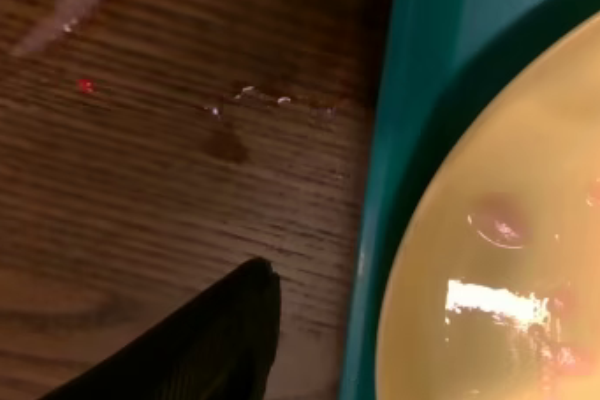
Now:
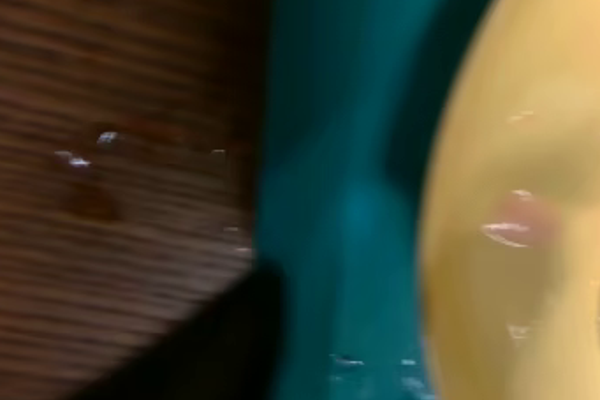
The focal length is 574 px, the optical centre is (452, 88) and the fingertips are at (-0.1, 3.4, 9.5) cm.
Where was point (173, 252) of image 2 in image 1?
[288, 192]
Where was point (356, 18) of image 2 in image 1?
[452, 2]
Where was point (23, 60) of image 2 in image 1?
[181, 27]
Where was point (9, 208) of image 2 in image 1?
[163, 147]
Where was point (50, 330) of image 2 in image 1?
[187, 249]
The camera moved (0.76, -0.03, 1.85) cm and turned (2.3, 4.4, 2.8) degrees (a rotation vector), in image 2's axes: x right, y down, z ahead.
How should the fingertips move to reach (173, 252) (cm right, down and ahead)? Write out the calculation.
Match in image 1: (288, 192)
Lens distortion: small
With the camera's turn undone = (288, 192) rotated by (-2.3, -4.4, -2.8) degrees = (244, 228)
Disparity in x = 244 - 173 = 71 px
Pixels from centre = 244 - 452 = -208 px
Depth = (focal length * move right - pixels from centre * move ahead) / disparity = (574 * 0.76 - (-208) * 1.85) / 71 = (436.24 - (-384.8)) / 71 = 821.04 / 71 = 11.6 cm
Right of the camera = (x - centre x) * depth / focal length = (173 - 452) * 11.6 / 574 = -5.6 cm
Down from the camera = (y - centre y) * depth / focal length = (252 - 88) * 11.6 / 574 = 3.3 cm
Offset = (right, down, depth) - fingertips = (-5.6, 3.3, 11.6) - (-0.1, 3.4, 9.5) = (-5.5, -0.1, 2.1) cm
Would the fingertips close on that exact spot? no
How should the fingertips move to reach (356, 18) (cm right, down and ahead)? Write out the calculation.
Match in image 1: (452, 2)
Lens distortion: small
With the camera's turn undone = (452, 2) rotated by (-2.3, -4.4, -2.8) degrees = (404, 26)
Disparity in x = 404 - 356 = 48 px
Pixels from centre = 404 - 452 = -48 px
Depth = (focal length * move right - pixels from centre * move ahead) / disparity = (574 * 0.76 - (-48) * 1.85) / 48 = (436.24 - (-88.8)) / 48 = 525.04 / 48 = 10.9 cm
Right of the camera = (x - centre x) * depth / focal length = (356 - 452) * 10.9 / 574 = -1.8 cm
Down from the camera = (y - centre y) * depth / focal length = (18 - 88) * 10.9 / 574 = -1.3 cm
Offset = (right, down, depth) - fingertips = (-1.8, -1.3, 10.9) - (-0.1, 3.4, 9.5) = (-1.7, -4.7, 1.4) cm
Would the fingertips close on that exact spot? no
